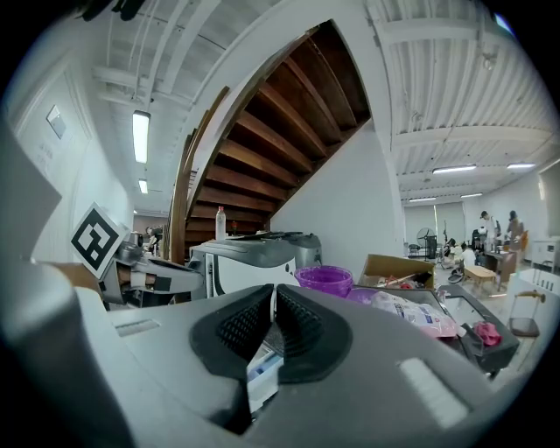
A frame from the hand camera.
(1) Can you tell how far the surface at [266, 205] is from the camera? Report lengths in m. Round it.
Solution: 1.93 m, roughly.
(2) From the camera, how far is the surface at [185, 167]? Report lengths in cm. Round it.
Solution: The surface at [185, 167] sits about 126 cm away.
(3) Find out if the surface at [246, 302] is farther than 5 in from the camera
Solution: Nope
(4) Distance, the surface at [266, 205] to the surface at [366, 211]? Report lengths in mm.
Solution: Roughly 1310 mm.
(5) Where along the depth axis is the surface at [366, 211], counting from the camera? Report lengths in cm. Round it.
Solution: The camera is 131 cm from the surface at [366, 211].
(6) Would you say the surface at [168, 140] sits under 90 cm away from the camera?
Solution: Nope
